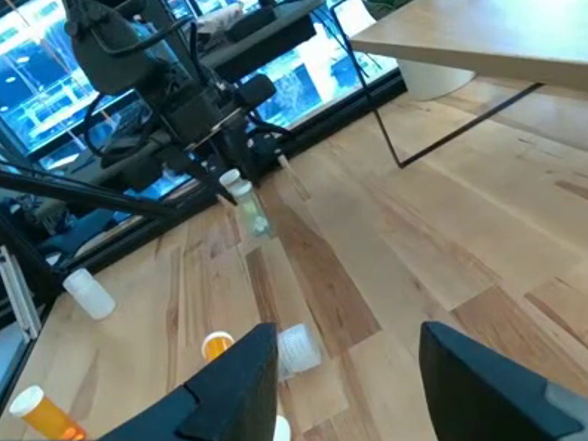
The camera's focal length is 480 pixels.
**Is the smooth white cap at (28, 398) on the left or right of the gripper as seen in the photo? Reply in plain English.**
Left.

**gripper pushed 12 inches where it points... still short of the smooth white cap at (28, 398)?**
no

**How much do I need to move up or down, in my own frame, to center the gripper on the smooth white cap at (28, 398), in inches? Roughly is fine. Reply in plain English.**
Shift 7 inches down to line up.

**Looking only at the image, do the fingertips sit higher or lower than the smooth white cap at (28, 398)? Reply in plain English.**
The fingertips are higher in the image.

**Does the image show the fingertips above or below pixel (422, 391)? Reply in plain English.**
The fingertips appear above pixel (422, 391) in the image.

